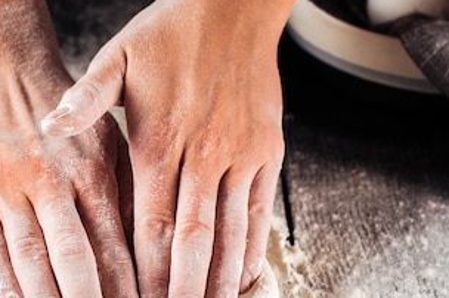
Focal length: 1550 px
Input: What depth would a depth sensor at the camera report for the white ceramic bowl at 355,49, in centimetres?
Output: The white ceramic bowl at 355,49 has a depth from the camera of 91.8 cm.
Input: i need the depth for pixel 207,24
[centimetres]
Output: Pixel 207,24 appears at a camera distance of 82.5 cm.
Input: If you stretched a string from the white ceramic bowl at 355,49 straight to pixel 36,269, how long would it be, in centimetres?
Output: The estimated distance from pixel 36,269 to the white ceramic bowl at 355,49 is 25.8 cm.
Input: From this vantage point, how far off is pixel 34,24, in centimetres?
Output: Along the camera's viewing axis, pixel 34,24 is 86.8 cm out.
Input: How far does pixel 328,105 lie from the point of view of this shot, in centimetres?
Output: The image puts pixel 328,105 at a depth of 96.4 cm.
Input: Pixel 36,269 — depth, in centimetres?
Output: In camera coordinates, pixel 36,269 has a depth of 79.4 cm.
